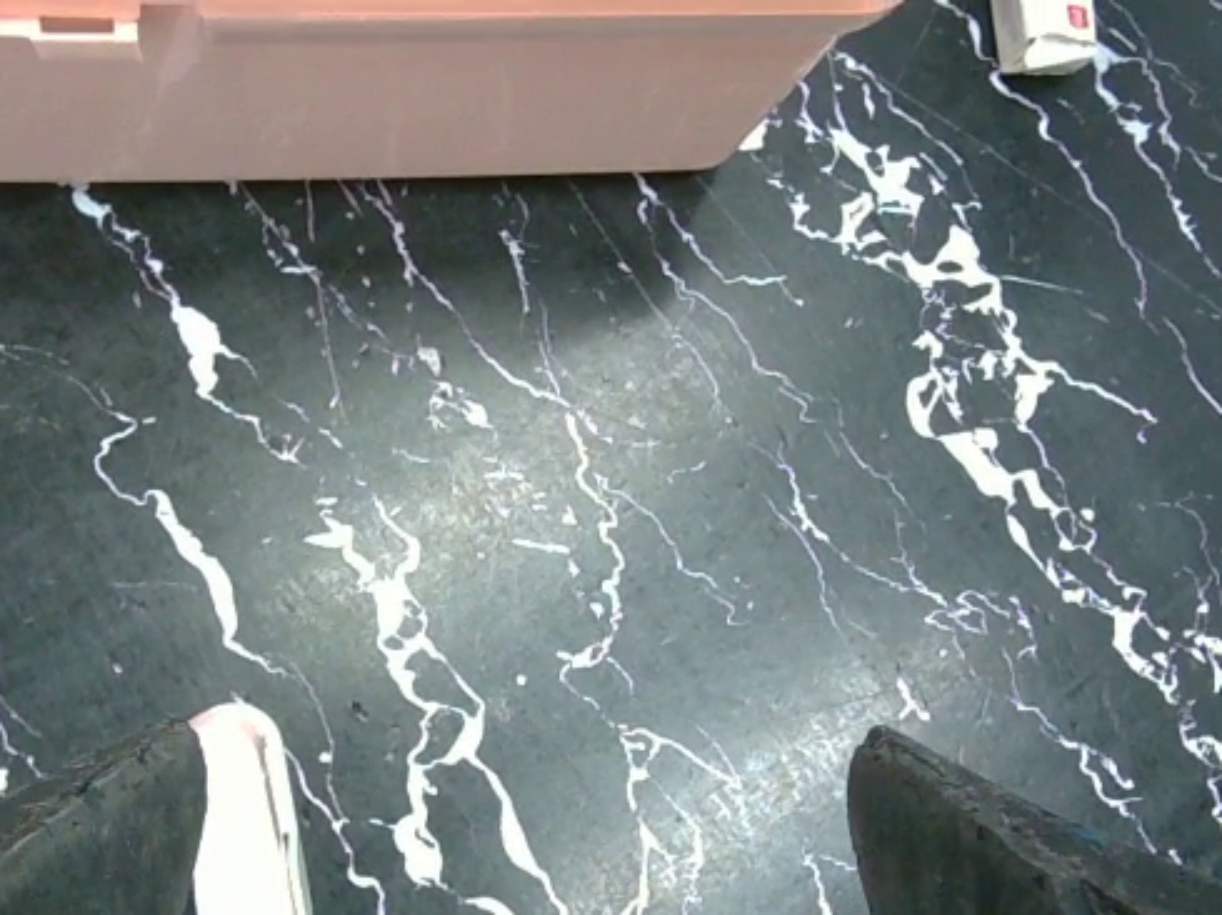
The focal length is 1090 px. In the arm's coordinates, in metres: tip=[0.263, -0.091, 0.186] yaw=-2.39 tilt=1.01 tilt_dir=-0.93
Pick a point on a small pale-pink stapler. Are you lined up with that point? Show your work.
Small pale-pink stapler: pixel (246, 831)
Going straight down, the gripper lands at: (429, 744)
Offset right in the image: about -0.049 m
Offset up in the image: about -0.022 m
Image right, in the arm's axes = (cos(yaw), sin(yaw)) = (cos(-2.39), sin(-2.39)) = (-0.731, -0.683)
Image up, in the arm's axes = (-sin(yaw), cos(yaw)) = (0.683, -0.731)
Move = offset right * image right + offset up * image up = -0.049 * (-0.731, -0.683) + (-0.022) * (0.683, -0.731) = (0.021, 0.050) m
Goal = tip + move = (0.263, -0.091) + (0.021, 0.050) = (0.284, -0.041) m
Length of the move = sqrt(0.021^2 + 0.050^2) = 0.054 m
Lined up (within 0.02 m)? 0.054 >= 0.02, so no
